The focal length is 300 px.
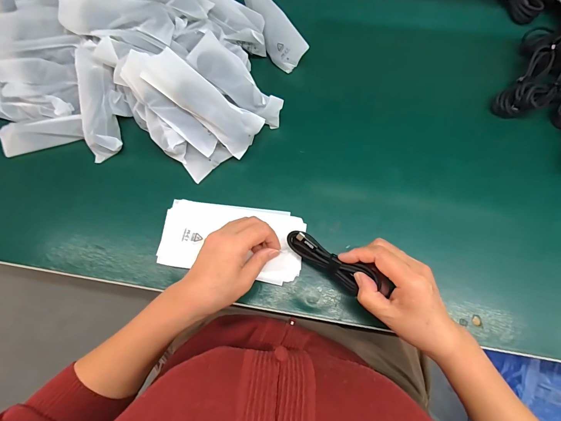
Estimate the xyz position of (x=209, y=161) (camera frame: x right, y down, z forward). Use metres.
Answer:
(-0.097, -0.067, 0.412)

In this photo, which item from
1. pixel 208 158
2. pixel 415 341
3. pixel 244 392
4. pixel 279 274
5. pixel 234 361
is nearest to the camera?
pixel 244 392

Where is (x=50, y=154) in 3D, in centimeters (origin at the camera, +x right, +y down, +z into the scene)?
(-33.7, -8.3, 44.2)

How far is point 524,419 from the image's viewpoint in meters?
0.273

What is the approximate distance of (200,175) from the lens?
1.361ft

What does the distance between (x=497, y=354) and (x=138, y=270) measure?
1026 mm

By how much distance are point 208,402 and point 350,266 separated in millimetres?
191

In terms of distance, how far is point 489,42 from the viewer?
464mm

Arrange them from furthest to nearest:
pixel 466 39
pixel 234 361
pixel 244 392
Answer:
pixel 466 39, pixel 234 361, pixel 244 392

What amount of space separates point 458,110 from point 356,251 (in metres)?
0.300

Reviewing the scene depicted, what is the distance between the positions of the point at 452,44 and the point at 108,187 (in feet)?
1.898

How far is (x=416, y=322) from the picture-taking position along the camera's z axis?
289 mm

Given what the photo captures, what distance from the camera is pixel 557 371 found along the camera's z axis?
1023 mm

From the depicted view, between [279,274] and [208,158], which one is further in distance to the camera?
[208,158]

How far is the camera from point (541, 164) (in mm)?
412

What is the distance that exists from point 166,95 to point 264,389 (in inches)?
13.67

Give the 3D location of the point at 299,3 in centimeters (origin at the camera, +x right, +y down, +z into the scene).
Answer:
(3.3, -35.8, 52.1)

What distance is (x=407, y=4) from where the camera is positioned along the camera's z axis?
0.518m

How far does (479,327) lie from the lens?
0.360 m

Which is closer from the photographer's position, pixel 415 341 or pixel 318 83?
pixel 415 341

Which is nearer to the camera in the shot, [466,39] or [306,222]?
[306,222]

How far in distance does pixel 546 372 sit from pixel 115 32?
59.74 inches

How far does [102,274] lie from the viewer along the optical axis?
15.50 inches
